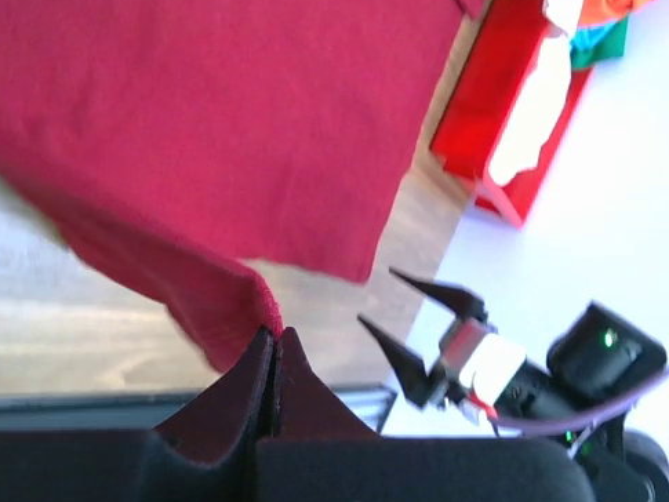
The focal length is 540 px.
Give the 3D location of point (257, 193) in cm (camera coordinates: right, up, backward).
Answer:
(-6.0, 4.4, -41.5)

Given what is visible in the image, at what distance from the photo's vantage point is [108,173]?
0.298 meters

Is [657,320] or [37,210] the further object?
[657,320]

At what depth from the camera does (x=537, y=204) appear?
33.62 inches

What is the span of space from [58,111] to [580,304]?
74.7cm

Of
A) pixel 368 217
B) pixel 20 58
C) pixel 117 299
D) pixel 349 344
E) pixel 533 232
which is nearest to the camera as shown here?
pixel 20 58

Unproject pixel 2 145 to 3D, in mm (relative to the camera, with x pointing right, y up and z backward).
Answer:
(-158, 50, -247)

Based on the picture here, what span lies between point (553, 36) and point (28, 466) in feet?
2.195

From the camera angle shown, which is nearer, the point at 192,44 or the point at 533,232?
the point at 192,44

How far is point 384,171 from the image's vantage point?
1.890 feet

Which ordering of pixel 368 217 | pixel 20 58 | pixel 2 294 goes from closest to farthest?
pixel 20 58 → pixel 2 294 → pixel 368 217

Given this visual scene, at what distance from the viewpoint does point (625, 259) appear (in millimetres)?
788

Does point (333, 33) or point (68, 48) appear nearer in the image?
point (68, 48)

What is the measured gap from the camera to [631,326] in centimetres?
43.8

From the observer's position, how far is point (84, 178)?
0.277 metres

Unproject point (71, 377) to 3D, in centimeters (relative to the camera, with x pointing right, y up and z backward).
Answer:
(-16.9, -8.1, -33.2)

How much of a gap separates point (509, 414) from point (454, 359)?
105mm

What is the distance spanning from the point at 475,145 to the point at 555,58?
0.731ft

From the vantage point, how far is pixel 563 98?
2.657ft

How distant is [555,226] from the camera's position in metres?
0.837

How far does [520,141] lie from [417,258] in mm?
217

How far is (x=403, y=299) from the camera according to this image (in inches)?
30.20

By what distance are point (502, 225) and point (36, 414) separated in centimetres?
72.5
